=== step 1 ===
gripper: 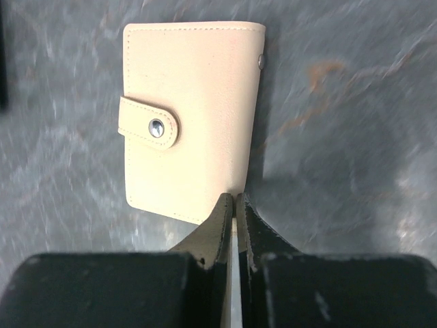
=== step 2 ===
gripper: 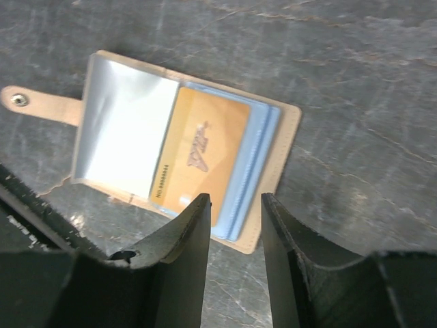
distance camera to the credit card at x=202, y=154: 20.4 centimeters
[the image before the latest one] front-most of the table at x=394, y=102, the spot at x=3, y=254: The table at x=394, y=102
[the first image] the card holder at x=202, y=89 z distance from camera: 14.6 centimeters
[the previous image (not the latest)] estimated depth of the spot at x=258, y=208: 15.9 centimeters
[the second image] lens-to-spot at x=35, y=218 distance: 28.4 centimeters
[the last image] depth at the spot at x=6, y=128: 28.0 centimeters
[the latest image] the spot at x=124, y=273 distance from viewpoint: 4.3 centimeters
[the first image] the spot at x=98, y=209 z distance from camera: 21.7 centimeters
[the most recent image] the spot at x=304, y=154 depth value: 19.0 centimeters
